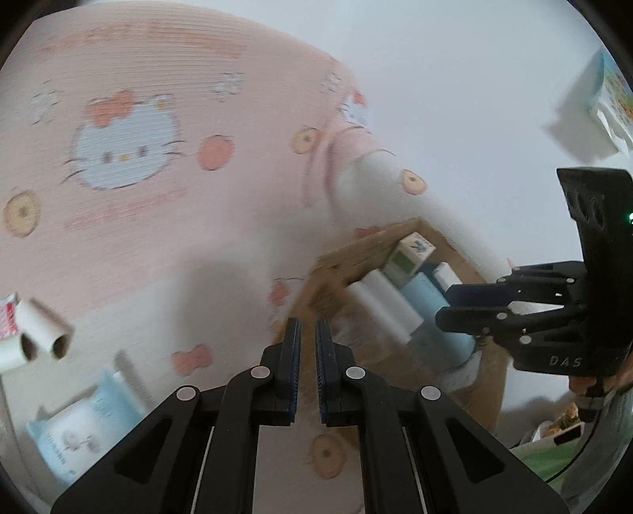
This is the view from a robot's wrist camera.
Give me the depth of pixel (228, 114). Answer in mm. 346 mm
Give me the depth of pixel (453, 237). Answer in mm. 387 mm
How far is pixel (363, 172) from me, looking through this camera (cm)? 46.2 cm
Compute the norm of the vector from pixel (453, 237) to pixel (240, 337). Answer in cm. 39.5 cm
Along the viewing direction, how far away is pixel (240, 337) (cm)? 33.0 cm
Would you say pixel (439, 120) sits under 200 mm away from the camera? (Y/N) N
